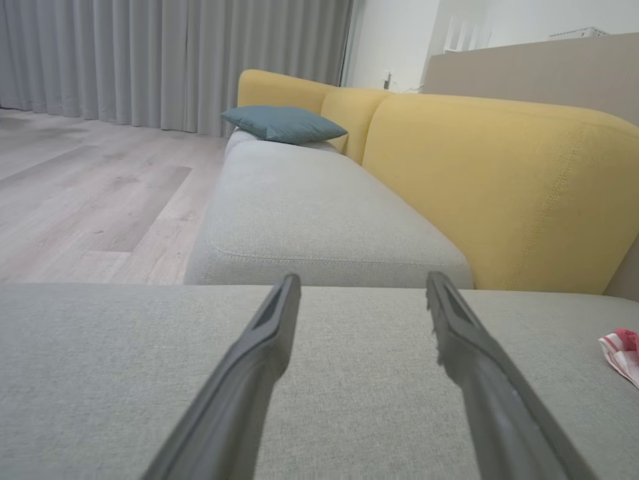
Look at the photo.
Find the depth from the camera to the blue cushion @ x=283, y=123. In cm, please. 159.4
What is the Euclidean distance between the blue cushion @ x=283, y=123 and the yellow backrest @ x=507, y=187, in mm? 1190
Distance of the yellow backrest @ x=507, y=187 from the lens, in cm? 63.7
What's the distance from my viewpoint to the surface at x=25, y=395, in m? 0.231
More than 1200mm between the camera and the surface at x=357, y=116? Yes
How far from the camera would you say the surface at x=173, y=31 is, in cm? 310.6
